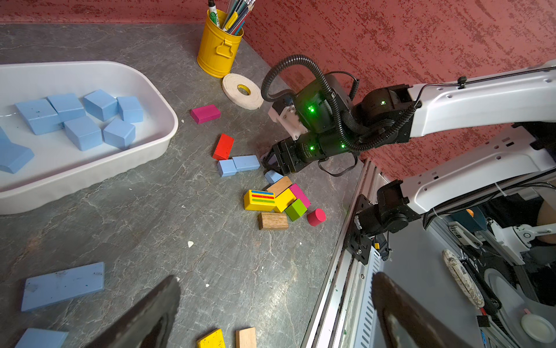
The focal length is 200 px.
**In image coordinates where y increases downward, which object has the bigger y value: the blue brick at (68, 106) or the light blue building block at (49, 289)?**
the light blue building block

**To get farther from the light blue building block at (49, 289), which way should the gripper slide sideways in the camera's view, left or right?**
right

